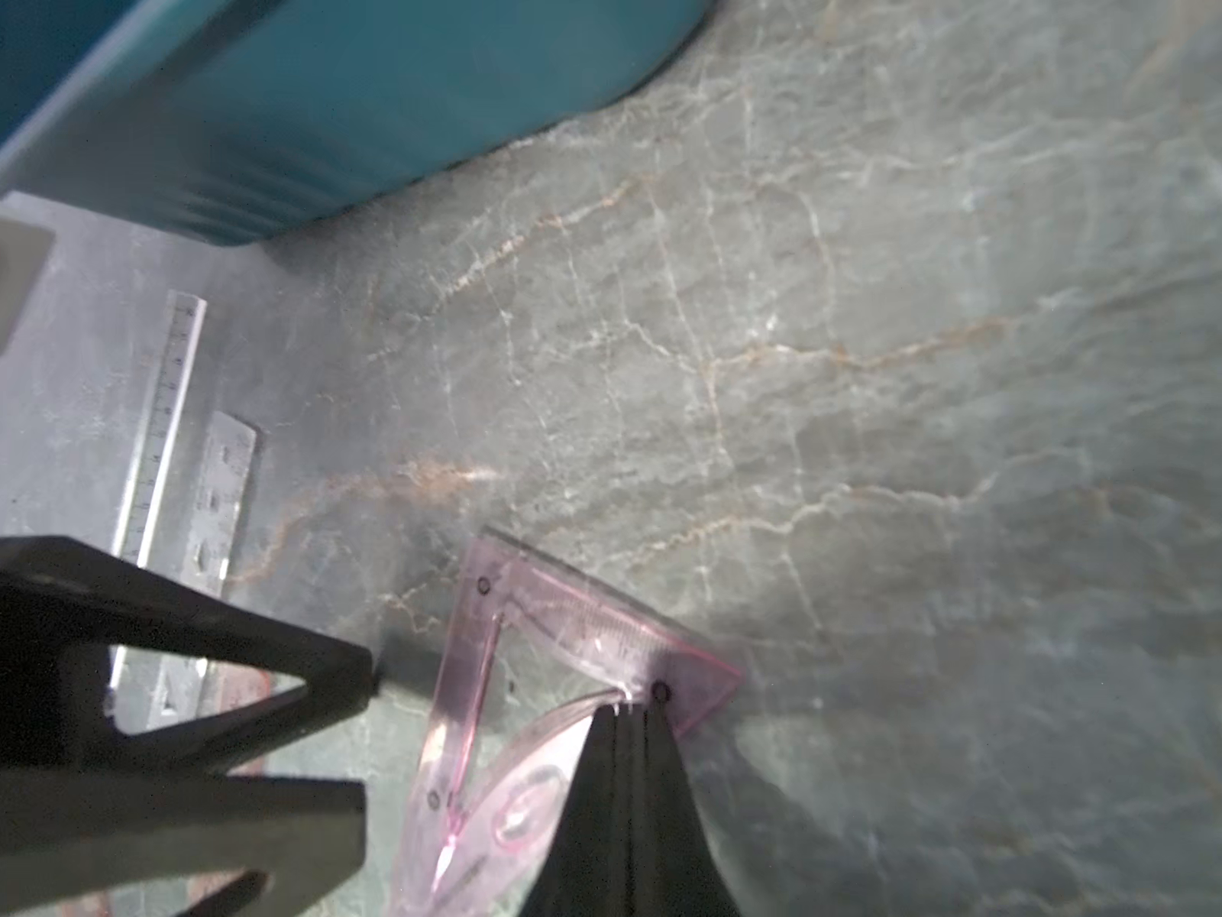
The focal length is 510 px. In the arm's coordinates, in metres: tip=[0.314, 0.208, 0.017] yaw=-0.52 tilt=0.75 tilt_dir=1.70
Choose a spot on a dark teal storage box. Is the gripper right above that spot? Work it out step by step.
Dark teal storage box: pixel (208, 119)
Spot straight below the gripper: (644, 724)
Offset right in the image ~ -0.085 m
Offset up in the image ~ 0.120 m
Image right, in the arm's axes = (cos(yaw), sin(yaw)) = (cos(-0.52), sin(-0.52)) = (0.868, -0.497)
Image up, in the arm's axes = (-sin(yaw), cos(yaw)) = (0.497, 0.868)
Move = offset right * image right + offset up * image up = -0.085 * (0.868, -0.497) + 0.120 * (0.497, 0.868) = (-0.014, 0.146) m
New position = tip + move = (0.314, 0.208) + (-0.014, 0.146) = (0.300, 0.354) m
Distance to move = sqrt((-0.014)**2 + 0.146**2) = 0.147 m
Lined up (within 0.02 m)? 0.147 >= 0.02, so no
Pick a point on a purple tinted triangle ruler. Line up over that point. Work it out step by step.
Purple tinted triangle ruler: pixel (477, 832)
Spot straight below the gripper: (644, 724)
Offset right in the image ~ -0.044 m
Offset up in the image ~ -0.031 m
Image right, in the arm's axes = (cos(yaw), sin(yaw)) = (cos(-0.52), sin(-0.52)) = (0.868, -0.497)
Image up, in the arm's axes = (-sin(yaw), cos(yaw)) = (0.497, 0.868)
Move = offset right * image right + offset up * image up = -0.044 * (0.868, -0.497) + (-0.031) * (0.497, 0.868) = (-0.054, -0.005) m
New position = tip + move = (0.314, 0.208) + (-0.054, -0.005) = (0.260, 0.203) m
Distance to move = sqrt((-0.054)**2 + (-0.005)**2) = 0.054 m
Already lined up (within 0.02 m)? 0.054 >= 0.02, so no
